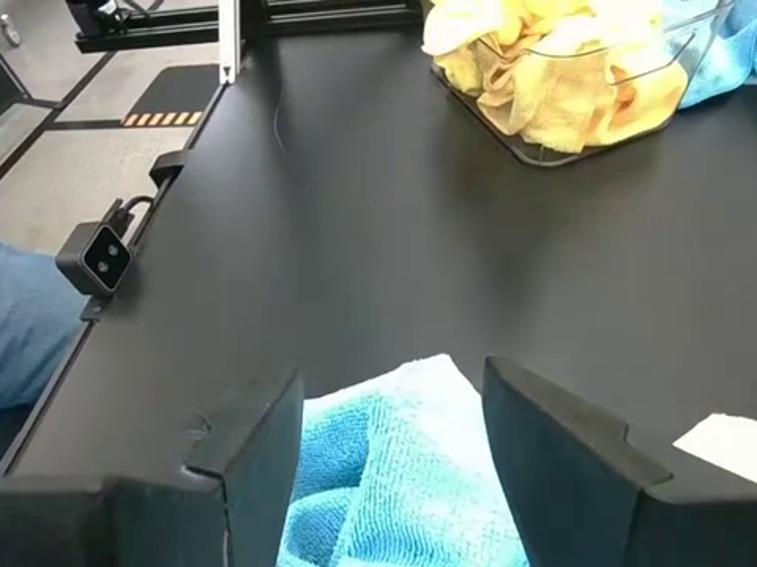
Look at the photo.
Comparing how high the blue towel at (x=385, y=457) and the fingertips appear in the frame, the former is lower.
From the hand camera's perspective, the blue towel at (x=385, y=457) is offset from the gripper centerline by 53 millimeters down.
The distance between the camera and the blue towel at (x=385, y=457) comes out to 163 millimeters.
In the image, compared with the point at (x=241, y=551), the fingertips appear higher.
